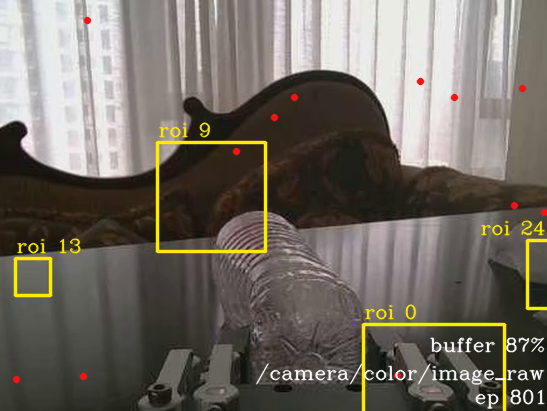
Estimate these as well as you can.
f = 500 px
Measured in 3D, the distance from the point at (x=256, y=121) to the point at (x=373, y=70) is 108 centimeters.
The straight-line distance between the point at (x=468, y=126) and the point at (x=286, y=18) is 127 centimeters.
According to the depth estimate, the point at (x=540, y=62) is 220 centimeters from the camera.
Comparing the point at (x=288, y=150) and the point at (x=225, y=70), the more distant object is the point at (x=225, y=70).
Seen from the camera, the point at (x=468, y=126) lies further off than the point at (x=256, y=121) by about 113 centimeters.
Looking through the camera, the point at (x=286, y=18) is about 239 centimeters away.
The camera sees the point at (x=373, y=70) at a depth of 259 centimeters.
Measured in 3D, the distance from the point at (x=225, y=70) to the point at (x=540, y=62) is 142 centimeters.
